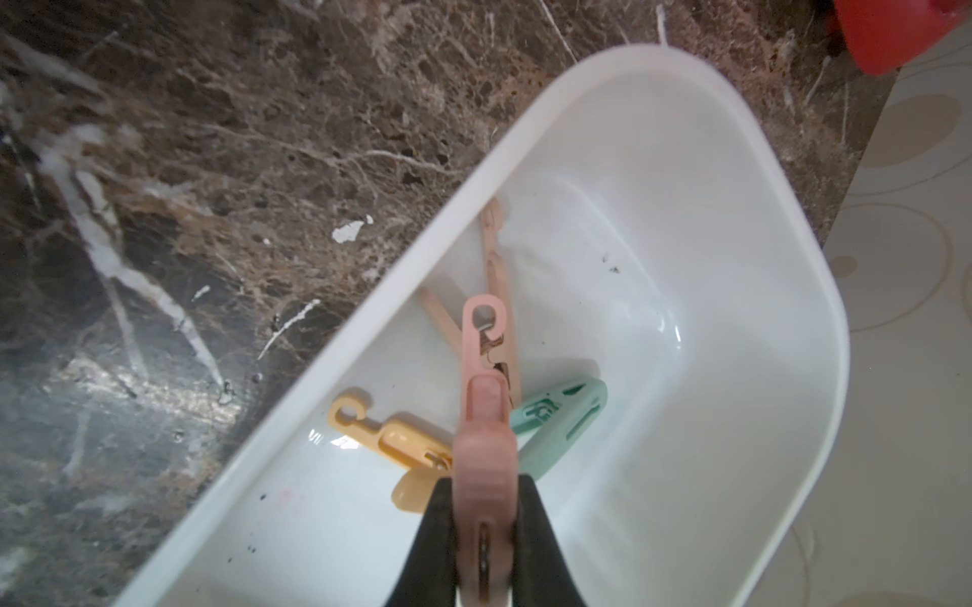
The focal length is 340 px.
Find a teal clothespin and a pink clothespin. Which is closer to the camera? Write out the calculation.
Teal clothespin: at (562, 409), depth: about 14.4 cm
Pink clothespin: at (484, 443), depth: about 7.0 cm
Depths: 7.0 < 14.4
Closer: pink clothespin
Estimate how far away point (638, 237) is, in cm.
14.6
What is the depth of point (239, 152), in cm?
10.8
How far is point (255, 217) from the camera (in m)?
0.112
